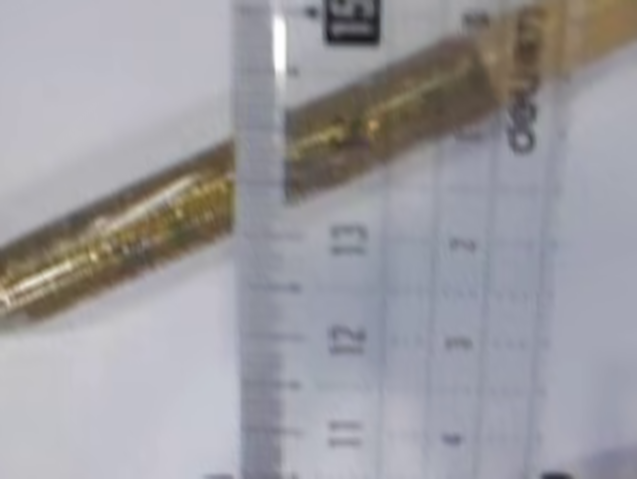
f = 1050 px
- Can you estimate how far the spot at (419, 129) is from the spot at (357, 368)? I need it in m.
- Roughly 0.024 m.
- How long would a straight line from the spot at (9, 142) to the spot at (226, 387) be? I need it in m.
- Roughly 0.058 m.
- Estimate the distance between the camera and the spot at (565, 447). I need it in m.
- Roughly 0.191 m.
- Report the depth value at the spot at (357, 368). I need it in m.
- Roughly 0.102 m.
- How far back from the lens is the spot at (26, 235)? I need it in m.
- Roughly 0.194 m.
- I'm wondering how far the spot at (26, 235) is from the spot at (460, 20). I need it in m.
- Roughly 0.119 m.
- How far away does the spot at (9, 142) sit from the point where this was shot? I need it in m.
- Roughly 0.192 m.
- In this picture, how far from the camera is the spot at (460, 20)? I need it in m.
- Roughly 0.095 m.
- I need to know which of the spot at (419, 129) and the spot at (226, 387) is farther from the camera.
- The spot at (226, 387).
